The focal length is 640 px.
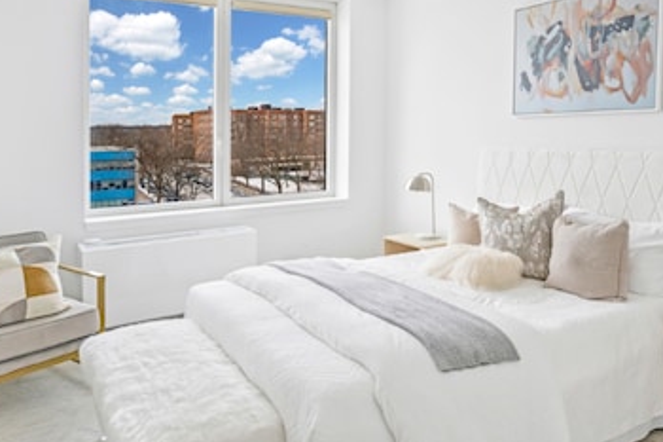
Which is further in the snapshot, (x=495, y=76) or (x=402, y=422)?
(x=495, y=76)

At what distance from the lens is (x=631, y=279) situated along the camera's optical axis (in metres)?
3.06

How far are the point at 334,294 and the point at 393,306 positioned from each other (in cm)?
34

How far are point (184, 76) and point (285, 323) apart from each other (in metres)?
3.14

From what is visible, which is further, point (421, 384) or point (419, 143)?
point (419, 143)

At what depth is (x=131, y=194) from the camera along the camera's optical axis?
513 centimetres

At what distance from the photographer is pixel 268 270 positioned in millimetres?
3418

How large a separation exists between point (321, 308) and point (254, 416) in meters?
0.68

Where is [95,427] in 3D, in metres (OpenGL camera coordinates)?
(-1.13, -1.00, -3.22)

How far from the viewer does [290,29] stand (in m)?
5.64

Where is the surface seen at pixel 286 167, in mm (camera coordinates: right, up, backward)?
(-381, 473, -5770)

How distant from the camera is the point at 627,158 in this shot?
341cm

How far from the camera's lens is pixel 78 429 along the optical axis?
10.5 ft

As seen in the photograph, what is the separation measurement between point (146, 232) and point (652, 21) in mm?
3693

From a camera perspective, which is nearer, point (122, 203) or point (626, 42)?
point (626, 42)

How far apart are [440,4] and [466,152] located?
1216 millimetres

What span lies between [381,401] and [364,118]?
395 cm

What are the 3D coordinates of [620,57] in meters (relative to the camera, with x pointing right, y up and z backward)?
(1.64, 0.92, -3.48)

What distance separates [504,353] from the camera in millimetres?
2320

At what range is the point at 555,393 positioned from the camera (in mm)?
2355

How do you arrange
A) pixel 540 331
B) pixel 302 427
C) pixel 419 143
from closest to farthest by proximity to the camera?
pixel 302 427
pixel 540 331
pixel 419 143

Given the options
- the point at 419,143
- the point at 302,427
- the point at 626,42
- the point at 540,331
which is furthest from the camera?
the point at 419,143

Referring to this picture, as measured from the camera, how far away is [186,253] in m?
4.83
